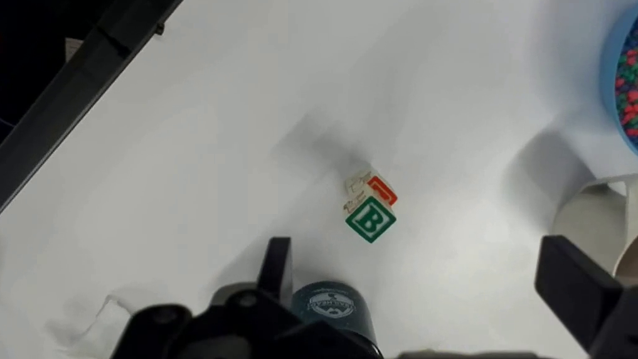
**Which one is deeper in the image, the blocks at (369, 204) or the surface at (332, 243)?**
surface at (332, 243)

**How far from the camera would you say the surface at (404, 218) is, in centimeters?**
46.0

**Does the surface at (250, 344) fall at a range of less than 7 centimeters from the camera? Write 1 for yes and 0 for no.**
0

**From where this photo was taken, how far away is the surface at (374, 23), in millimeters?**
399

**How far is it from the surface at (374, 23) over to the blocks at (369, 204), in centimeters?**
16.1

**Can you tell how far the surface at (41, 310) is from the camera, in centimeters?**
48.1

